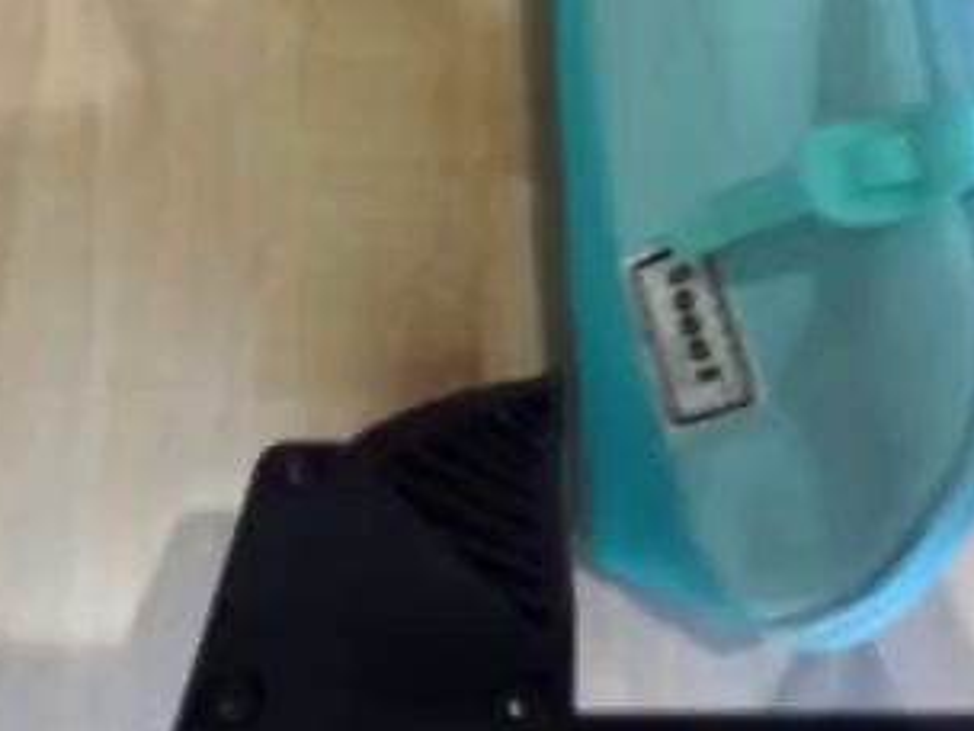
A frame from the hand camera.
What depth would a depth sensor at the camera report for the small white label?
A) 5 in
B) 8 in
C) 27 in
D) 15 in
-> B
